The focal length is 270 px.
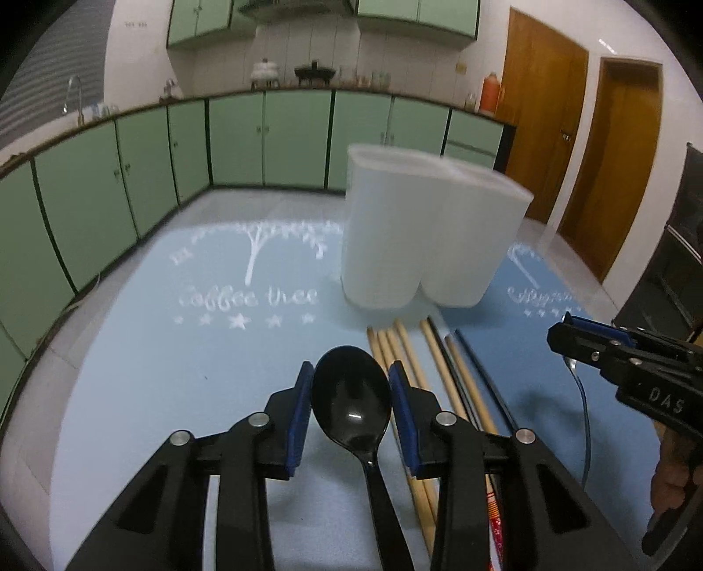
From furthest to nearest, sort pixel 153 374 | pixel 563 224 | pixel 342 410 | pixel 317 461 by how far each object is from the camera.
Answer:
pixel 563 224
pixel 153 374
pixel 317 461
pixel 342 410

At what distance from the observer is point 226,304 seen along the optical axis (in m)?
0.220

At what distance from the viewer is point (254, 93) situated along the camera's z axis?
4.351ft

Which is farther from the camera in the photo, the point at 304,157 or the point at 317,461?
the point at 304,157

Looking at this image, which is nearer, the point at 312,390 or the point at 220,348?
the point at 312,390

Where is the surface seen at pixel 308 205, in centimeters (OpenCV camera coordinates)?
(-27.7, -59.9, 164.8)

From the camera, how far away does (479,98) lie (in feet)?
4.657

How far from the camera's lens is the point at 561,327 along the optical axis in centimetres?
12.6

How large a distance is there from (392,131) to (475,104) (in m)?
0.666

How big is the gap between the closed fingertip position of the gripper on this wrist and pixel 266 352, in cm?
8.6

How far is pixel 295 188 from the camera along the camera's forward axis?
5.932 feet

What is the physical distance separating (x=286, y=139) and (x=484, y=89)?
1.423 meters

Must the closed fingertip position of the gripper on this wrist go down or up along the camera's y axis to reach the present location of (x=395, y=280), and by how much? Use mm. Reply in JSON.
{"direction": "up", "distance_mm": 50}

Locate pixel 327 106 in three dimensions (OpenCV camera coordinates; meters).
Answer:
(-0.156, -1.219, 1.386)

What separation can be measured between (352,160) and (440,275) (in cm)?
12.4

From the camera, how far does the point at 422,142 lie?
147.6 cm

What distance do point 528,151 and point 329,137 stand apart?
1.762m

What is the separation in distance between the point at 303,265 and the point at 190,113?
1.878m

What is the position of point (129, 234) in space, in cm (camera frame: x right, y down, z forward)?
(-119.3, -34.4, 104.8)

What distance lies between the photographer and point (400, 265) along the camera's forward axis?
20.9 cm

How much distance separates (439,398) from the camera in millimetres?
173

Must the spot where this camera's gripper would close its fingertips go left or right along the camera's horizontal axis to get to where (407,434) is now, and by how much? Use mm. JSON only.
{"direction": "right", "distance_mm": 18}

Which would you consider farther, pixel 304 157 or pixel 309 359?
pixel 304 157

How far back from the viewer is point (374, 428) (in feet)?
0.328

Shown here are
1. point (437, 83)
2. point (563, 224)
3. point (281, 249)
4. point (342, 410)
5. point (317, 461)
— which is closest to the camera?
point (342, 410)

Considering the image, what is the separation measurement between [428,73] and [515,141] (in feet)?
3.100

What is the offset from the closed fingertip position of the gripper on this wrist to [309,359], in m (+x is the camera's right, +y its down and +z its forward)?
(-0.030, 0.009, 0.059)
